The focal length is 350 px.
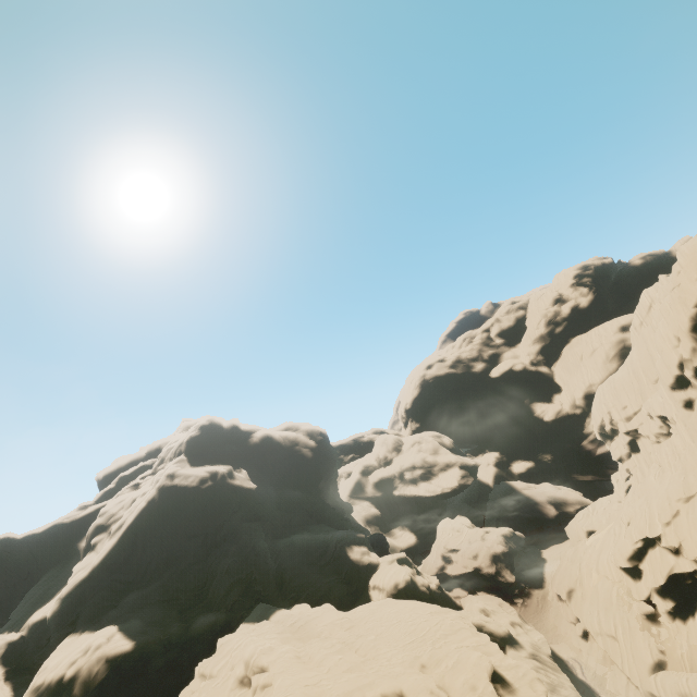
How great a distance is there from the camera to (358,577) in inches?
1893

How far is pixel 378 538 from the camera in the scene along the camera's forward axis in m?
61.8

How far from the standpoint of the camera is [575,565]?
45.7 metres

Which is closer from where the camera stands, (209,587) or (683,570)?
(683,570)

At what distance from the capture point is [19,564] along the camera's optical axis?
5069cm

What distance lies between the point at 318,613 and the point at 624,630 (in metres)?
30.8

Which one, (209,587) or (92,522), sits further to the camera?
(92,522)

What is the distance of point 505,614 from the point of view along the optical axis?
134 ft

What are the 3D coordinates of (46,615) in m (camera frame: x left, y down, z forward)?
(33.96, 30.04, 39.16)

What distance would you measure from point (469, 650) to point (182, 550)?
118 feet

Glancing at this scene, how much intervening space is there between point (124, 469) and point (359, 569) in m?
52.4

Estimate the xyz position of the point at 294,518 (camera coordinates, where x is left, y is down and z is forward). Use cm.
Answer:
(930, 2939, 6009)

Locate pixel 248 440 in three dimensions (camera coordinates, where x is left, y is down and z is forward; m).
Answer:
(19.77, 18.25, 69.12)

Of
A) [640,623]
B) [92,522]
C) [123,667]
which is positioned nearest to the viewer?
[123,667]

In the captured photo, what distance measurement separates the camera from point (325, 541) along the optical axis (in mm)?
53312

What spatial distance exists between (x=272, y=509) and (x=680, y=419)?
183ft

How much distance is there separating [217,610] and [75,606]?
15.6m

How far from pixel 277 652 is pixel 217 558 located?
2175cm

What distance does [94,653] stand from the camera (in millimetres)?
31516

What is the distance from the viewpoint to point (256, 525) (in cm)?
5084

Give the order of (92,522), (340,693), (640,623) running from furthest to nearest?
(92,522) → (640,623) → (340,693)

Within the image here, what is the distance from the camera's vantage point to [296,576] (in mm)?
46188
